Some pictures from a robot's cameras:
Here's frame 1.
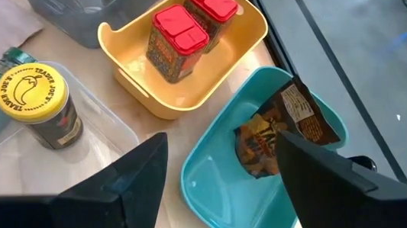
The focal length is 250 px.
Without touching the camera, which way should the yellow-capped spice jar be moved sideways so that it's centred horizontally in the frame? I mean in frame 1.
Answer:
Right
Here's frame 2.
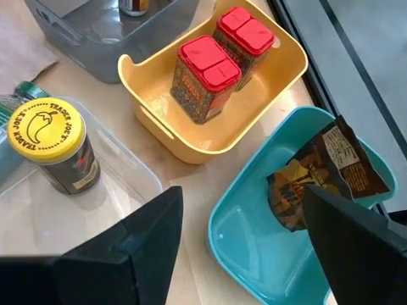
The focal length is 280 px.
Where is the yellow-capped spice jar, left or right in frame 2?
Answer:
Left
